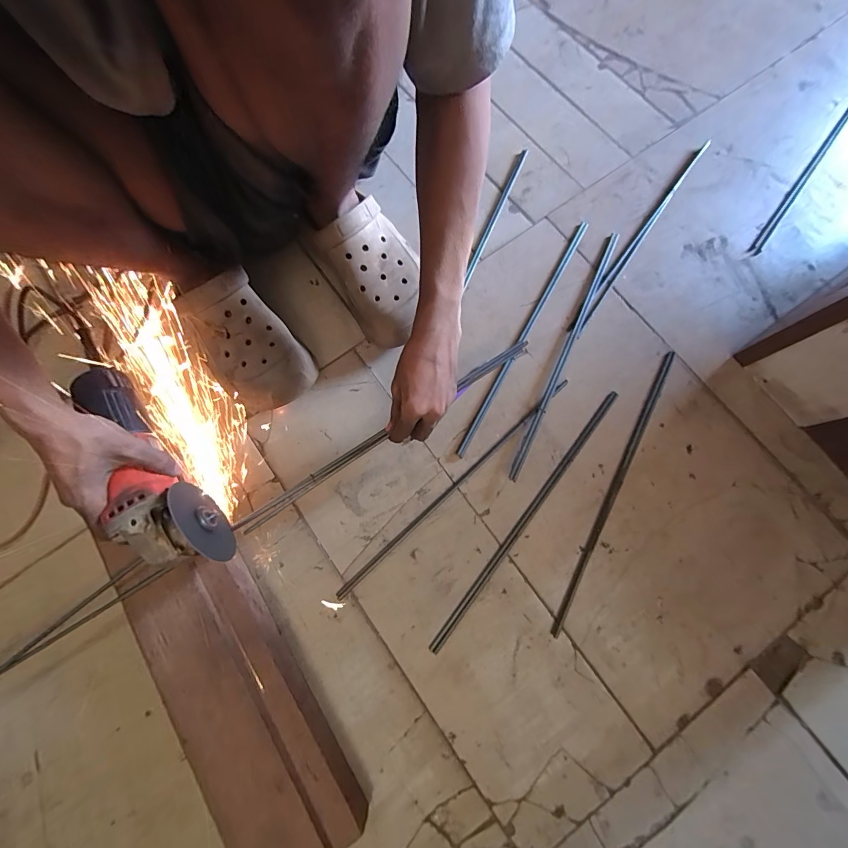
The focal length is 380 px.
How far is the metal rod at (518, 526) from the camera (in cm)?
47.6
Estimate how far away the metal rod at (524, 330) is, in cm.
52.5
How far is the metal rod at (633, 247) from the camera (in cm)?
56.0
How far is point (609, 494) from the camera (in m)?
0.48
